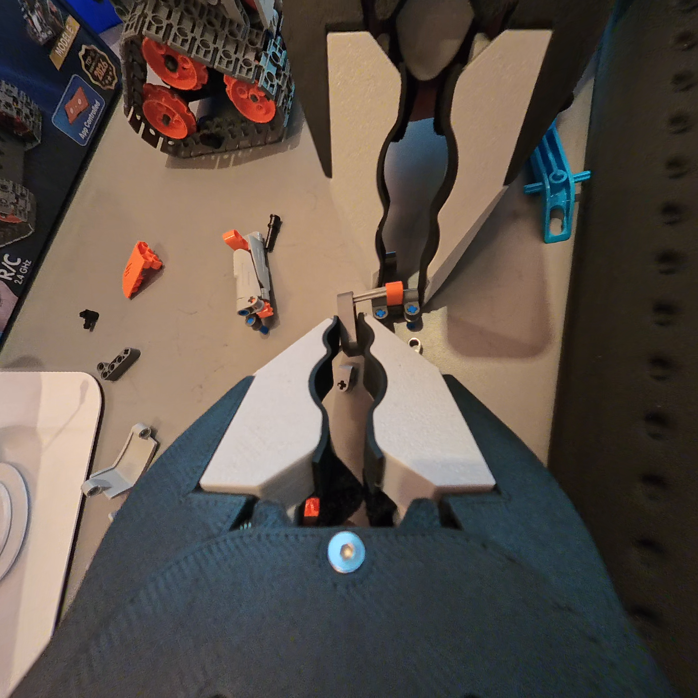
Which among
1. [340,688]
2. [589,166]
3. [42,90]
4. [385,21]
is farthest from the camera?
[42,90]

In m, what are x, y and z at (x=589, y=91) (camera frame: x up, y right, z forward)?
(0.142, 0.132, 0.161)

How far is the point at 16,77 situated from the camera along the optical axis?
0.772ft

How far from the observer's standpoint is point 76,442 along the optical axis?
212 mm

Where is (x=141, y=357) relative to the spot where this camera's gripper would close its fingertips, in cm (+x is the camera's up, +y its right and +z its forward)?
(-2.1, -15.3, 6.4)

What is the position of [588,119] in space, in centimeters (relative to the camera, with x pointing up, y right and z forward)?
(12.4, 12.9, 15.8)

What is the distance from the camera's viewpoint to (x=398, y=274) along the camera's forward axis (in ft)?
0.56

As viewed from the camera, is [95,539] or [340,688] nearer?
[340,688]

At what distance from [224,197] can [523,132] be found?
20.4cm

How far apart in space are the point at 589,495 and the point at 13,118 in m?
0.46

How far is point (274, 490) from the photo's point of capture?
64mm

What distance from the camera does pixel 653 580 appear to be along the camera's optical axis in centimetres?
9.9

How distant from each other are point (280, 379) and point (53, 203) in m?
0.34

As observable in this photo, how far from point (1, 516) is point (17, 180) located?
0.877 feet

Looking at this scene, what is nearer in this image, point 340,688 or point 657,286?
point 340,688

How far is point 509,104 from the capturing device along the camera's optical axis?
9.6 centimetres

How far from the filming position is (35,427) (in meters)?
0.23

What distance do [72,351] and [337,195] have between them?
0.26 meters

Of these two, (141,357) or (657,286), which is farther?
(141,357)

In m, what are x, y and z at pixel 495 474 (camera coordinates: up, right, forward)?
(-0.028, 0.033, 0.065)

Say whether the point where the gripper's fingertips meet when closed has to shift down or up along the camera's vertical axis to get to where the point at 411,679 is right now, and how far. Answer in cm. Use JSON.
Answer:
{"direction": "down", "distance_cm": 5.8}

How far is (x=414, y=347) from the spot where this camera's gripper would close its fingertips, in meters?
0.04

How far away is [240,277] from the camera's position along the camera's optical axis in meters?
0.18

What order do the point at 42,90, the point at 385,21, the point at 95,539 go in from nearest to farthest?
1. the point at 385,21
2. the point at 95,539
3. the point at 42,90

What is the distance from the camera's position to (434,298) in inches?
6.39

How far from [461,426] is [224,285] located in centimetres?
18.8

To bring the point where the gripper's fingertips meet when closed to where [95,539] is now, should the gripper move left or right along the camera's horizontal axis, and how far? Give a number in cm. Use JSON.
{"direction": "left", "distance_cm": 16.7}
